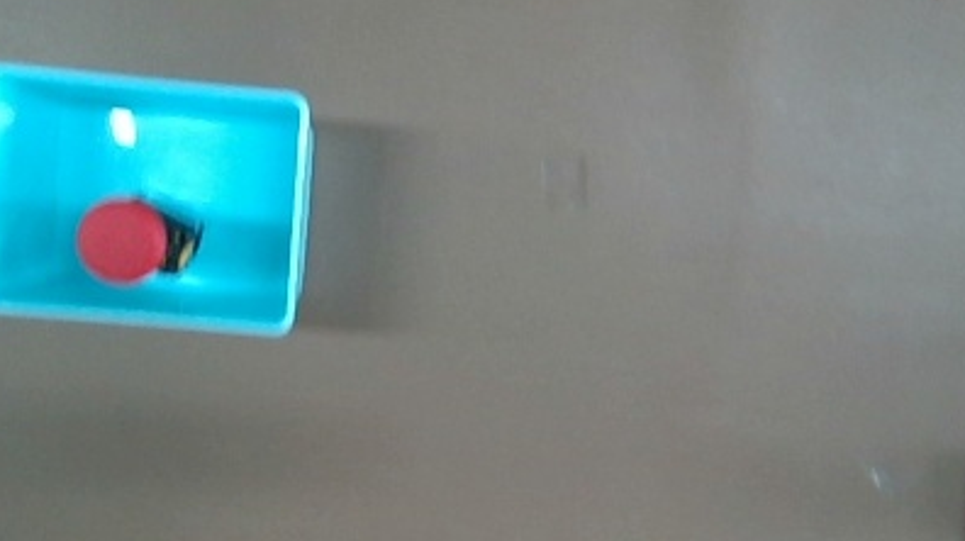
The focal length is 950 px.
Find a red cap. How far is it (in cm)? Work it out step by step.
Location: (120, 237)
Opposite edges: (79, 242), (166, 242)
Size in pixels = 166 - 79 = 87 px
Physical size ≈ 3.8 cm
Distance from the camera = focal length · physical size / size in pixels = 950 · 3.8 / 87 = 41.5 cm
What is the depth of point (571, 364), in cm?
51.8
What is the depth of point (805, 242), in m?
0.522
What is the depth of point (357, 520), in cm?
51.5
